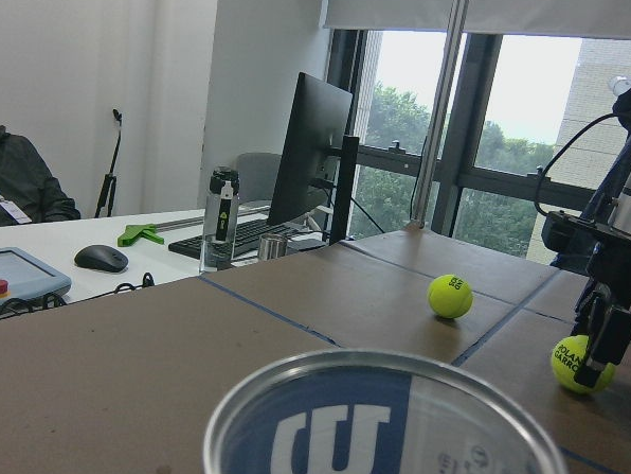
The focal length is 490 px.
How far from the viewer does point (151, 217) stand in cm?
148.4

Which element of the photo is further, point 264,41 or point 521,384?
point 264,41

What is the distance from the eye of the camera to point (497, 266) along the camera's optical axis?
114.0 centimetres

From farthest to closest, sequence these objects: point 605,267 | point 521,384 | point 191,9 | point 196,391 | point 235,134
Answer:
point 235,134 → point 191,9 → point 521,384 → point 605,267 → point 196,391

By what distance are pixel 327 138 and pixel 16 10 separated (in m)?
1.887

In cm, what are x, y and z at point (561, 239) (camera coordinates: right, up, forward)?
(27.2, -0.2, 54.5)

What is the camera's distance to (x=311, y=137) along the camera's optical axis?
1.123m

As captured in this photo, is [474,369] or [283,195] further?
[283,195]

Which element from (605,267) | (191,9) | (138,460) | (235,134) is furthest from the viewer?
(235,134)

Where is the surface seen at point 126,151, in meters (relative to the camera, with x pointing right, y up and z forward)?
(-0.989, 0.449, 2.576)

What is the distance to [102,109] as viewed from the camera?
8.812ft

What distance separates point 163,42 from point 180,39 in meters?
0.120

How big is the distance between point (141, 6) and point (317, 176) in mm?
1724

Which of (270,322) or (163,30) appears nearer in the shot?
(270,322)

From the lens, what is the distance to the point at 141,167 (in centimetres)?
263.9

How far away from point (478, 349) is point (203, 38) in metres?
2.073

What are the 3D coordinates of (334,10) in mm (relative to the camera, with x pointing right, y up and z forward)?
(108, 1325, 2867)

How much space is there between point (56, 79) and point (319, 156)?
1.892m

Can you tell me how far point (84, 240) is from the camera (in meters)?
1.192

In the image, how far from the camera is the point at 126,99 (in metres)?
2.498

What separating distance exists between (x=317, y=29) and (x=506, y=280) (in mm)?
2293

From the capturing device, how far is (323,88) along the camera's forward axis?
1117mm

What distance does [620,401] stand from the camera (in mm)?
590
